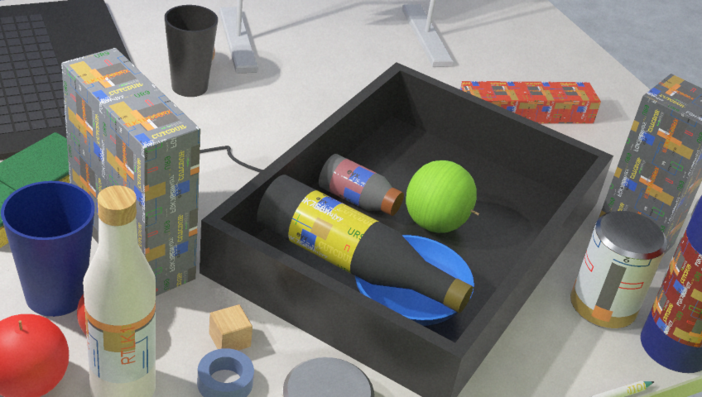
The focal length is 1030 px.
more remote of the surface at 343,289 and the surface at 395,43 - The surface at 395,43
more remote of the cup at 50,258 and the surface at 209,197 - The surface at 209,197
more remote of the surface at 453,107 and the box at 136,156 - The surface at 453,107
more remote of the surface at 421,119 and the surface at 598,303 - The surface at 421,119
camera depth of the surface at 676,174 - 43.2 inches
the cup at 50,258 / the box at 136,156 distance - 4.9 inches
